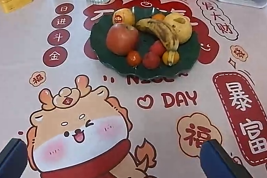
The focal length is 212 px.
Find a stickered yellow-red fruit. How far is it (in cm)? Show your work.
Location: (123, 16)
Opposite edges: (112, 17), (134, 17)
Apparent span = 134 - 112 = 22 px
Physical span: about 5.0 cm
Depth = focal length * physical span / apparent span = 212 * 5.0 / 22 = 48.2 cm
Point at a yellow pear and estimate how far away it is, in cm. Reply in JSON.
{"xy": [177, 25], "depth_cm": 41.7}
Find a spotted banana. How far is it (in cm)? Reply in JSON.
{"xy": [160, 32], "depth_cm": 39.5}
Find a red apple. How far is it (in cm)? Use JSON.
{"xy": [122, 38], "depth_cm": 39.8}
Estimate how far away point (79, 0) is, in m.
0.607
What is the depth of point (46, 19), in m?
0.546
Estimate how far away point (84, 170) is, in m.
0.290
